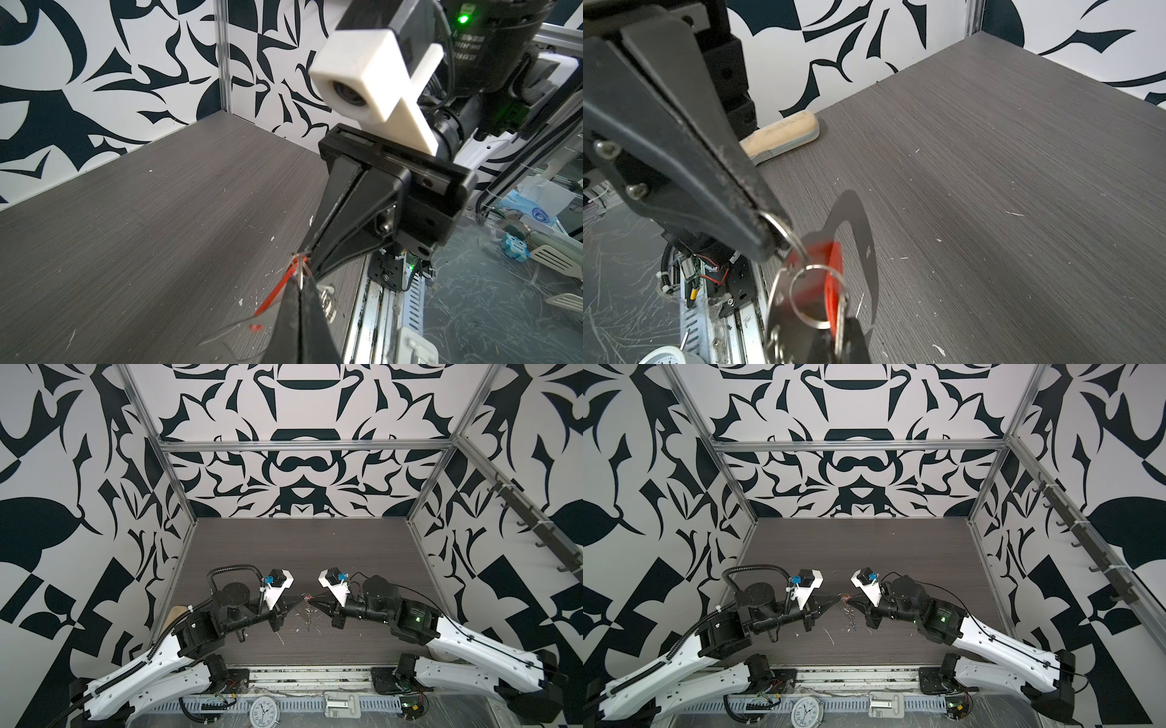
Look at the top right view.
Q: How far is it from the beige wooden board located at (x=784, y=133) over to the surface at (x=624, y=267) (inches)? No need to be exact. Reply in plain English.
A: The segment joining the beige wooden board located at (x=784, y=133) and the surface at (x=624, y=267) has a length of 14 in.
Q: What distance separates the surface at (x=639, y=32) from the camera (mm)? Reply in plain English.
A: Looking through the camera, the surface at (x=639, y=32) is about 80 mm away.
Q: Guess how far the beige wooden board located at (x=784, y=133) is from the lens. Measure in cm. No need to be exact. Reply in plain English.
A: The distance from the camera to the beige wooden board located at (x=784, y=133) is 57 cm.
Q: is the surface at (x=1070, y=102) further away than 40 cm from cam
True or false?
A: True.
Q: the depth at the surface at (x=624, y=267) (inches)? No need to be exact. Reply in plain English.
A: The surface at (x=624, y=267) appears at a camera distance of 18 in.
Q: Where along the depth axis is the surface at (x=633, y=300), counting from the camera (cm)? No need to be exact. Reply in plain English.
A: Seen from the camera, the surface at (x=633, y=300) lies at a depth of 42 cm.
